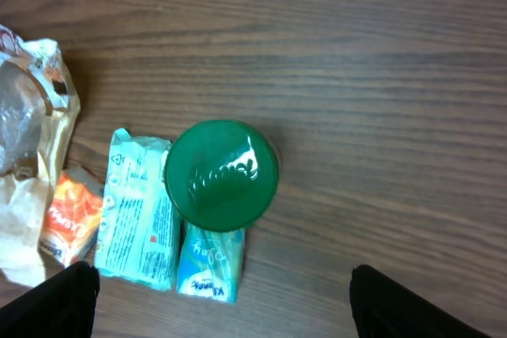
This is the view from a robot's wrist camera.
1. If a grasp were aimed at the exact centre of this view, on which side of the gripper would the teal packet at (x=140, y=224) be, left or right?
left
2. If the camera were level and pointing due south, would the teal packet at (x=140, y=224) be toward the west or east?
east
